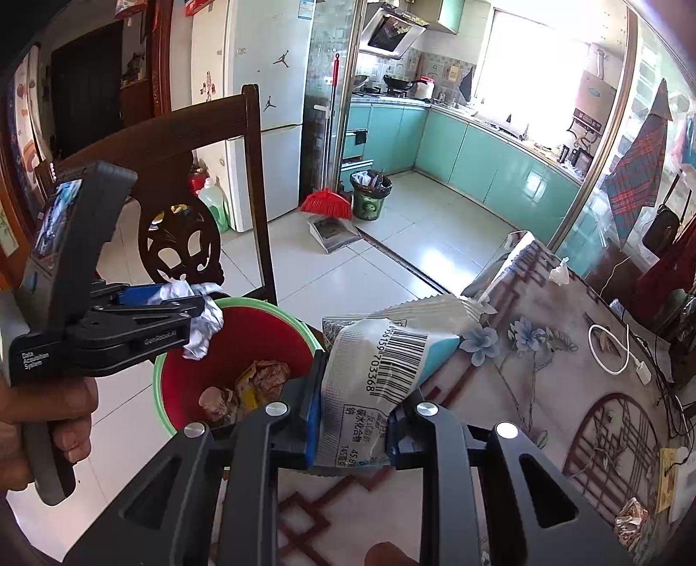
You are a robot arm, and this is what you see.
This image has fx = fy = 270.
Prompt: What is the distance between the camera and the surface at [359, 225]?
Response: About 1.72m

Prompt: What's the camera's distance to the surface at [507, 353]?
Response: About 0.29m

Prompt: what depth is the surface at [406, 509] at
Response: About 0.17m

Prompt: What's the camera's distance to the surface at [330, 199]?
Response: About 1.49m

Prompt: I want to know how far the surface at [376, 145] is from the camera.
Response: About 1.93m

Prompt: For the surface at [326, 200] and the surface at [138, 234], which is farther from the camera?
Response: The surface at [326, 200]

